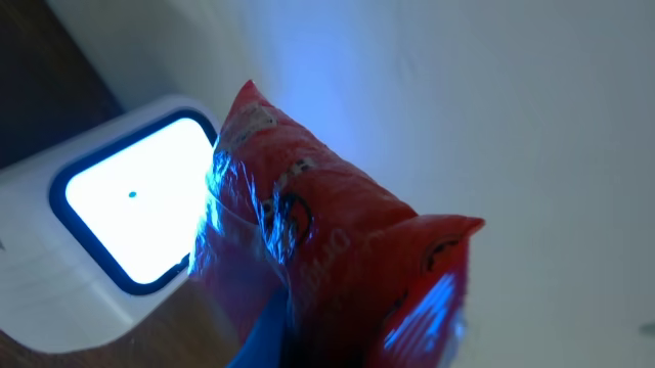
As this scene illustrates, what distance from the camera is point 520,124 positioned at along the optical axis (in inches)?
7.45

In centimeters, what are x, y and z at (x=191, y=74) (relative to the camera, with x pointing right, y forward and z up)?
(-8.7, 21.7, 7.1)

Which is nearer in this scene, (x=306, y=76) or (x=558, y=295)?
(x=306, y=76)

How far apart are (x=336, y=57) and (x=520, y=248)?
0.187 m

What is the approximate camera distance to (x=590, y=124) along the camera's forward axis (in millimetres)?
181

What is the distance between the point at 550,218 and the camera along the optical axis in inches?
8.66

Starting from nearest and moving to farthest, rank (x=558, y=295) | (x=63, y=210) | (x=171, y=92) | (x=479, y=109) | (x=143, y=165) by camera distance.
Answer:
(x=63, y=210), (x=143, y=165), (x=479, y=109), (x=171, y=92), (x=558, y=295)

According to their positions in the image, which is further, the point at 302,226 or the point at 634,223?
the point at 634,223

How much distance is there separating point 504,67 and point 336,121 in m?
0.098

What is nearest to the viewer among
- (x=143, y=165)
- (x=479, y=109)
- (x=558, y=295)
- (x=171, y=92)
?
(x=143, y=165)

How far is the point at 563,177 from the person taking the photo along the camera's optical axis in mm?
202

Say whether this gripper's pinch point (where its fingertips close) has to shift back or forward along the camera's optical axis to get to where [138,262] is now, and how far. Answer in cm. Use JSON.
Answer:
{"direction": "forward", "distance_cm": 6.7}

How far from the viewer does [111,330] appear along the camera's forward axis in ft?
0.506

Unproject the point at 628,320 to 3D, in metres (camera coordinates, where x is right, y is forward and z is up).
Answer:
(0.236, 0.255, -0.107)

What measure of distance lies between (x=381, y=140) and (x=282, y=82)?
72 mm

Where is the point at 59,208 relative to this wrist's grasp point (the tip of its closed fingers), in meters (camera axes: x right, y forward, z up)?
(-0.110, 0.042, 0.024)

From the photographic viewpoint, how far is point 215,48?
0.203m

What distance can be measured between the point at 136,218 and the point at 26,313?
6.1 cm

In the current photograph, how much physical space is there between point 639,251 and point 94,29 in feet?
1.271

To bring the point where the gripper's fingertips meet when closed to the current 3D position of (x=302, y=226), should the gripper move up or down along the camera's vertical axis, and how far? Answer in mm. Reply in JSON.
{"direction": "up", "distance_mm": 25}

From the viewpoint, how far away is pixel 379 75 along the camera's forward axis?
0.191m

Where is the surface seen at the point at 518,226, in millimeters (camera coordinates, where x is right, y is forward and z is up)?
(134, 229, -30)

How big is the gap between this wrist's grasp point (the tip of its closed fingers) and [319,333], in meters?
0.028

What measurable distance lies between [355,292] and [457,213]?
191 millimetres

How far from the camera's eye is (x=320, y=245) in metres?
0.072

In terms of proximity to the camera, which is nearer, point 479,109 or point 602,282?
point 479,109

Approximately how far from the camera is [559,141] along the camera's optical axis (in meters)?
0.190
